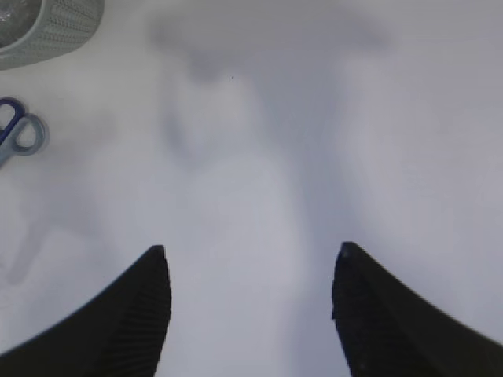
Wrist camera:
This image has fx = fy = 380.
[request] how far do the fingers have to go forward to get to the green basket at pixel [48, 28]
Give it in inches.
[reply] ~5.9 inches
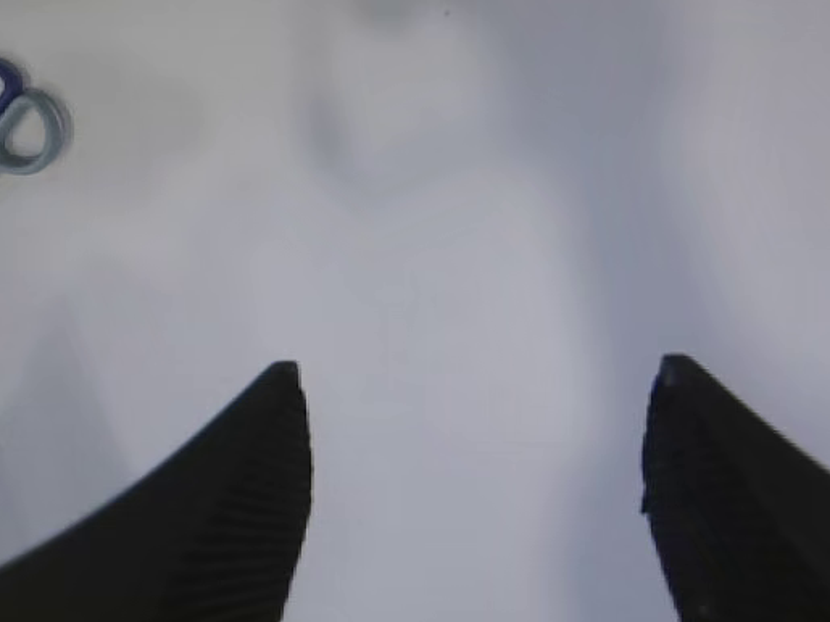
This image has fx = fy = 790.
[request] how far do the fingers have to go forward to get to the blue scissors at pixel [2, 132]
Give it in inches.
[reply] ~8.7 inches
